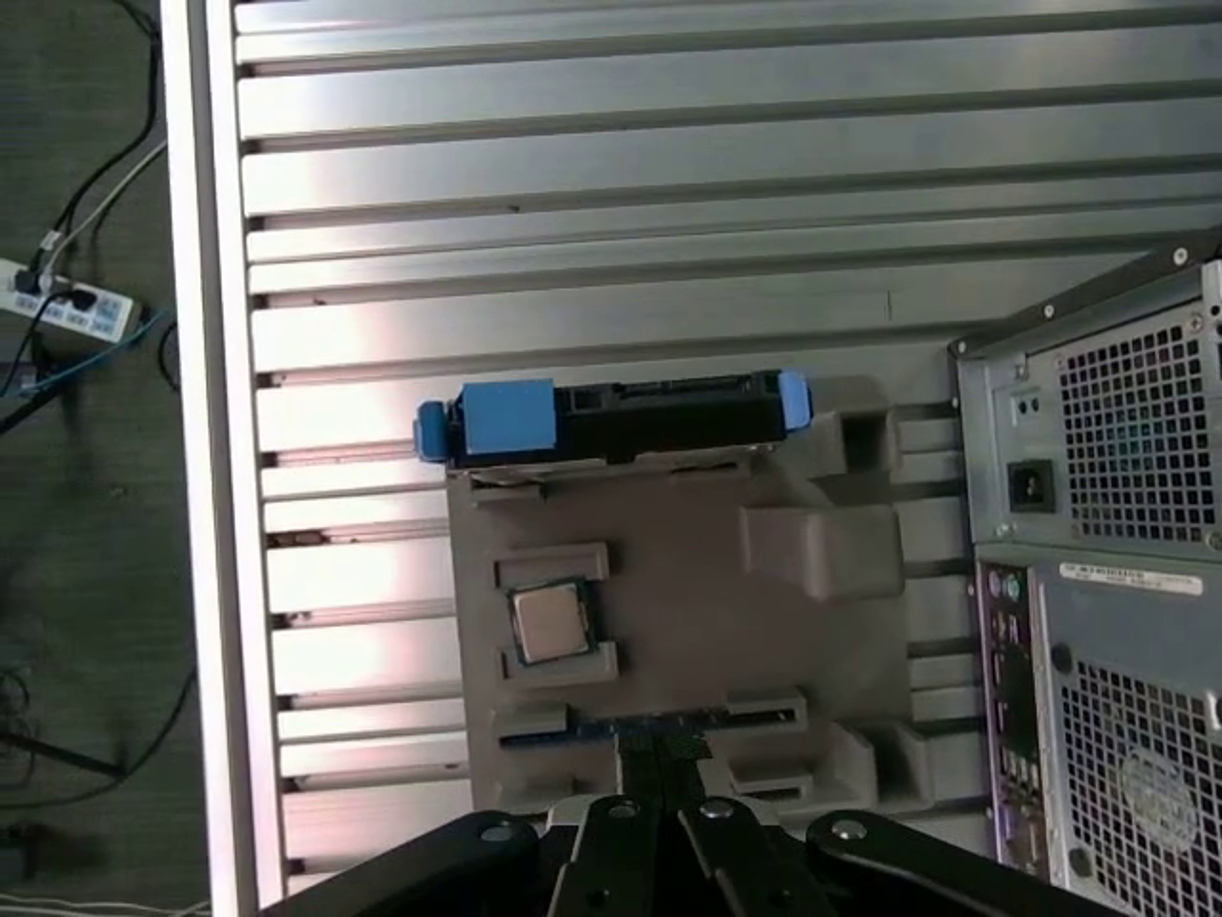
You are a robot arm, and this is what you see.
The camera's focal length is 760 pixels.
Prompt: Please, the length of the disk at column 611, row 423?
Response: 11.2 cm

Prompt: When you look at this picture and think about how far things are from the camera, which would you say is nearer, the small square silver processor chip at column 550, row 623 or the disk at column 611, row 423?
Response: the disk

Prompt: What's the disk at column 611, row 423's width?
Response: 2.3 cm

